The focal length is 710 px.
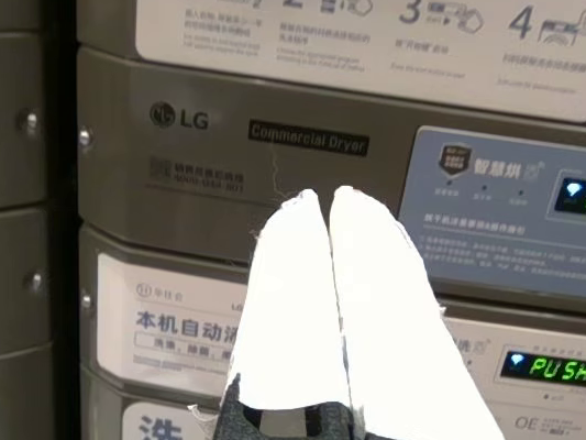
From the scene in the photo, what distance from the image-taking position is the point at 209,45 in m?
0.44

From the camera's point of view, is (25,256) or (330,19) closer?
(330,19)

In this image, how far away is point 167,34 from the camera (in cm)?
44.1

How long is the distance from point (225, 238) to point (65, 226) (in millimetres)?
156

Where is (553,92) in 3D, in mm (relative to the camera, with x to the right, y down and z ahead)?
(155, -76, 434)

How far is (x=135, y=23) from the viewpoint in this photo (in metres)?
0.44

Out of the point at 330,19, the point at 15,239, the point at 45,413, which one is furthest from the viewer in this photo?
the point at 45,413

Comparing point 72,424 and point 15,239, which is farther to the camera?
point 72,424

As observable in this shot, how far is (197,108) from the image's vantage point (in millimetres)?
457

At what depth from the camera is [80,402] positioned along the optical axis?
65.5 cm

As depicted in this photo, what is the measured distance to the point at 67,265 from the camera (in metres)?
0.58

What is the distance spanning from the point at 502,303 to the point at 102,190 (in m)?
0.29

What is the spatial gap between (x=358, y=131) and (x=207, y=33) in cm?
11.1

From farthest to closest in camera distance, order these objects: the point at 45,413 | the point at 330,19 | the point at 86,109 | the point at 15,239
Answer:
the point at 45,413, the point at 15,239, the point at 86,109, the point at 330,19

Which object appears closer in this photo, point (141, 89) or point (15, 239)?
point (141, 89)

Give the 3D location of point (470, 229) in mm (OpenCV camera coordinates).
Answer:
(116, 6, 474)

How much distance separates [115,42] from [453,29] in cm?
20.7

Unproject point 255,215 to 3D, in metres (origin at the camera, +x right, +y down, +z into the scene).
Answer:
(-0.026, -0.003, 0.482)

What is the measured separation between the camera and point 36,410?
0.62m

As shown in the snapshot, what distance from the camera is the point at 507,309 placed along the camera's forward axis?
1.639 feet

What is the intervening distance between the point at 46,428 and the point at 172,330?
0.20 metres

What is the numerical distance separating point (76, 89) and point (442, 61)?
24.4 cm

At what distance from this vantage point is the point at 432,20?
1.381 ft
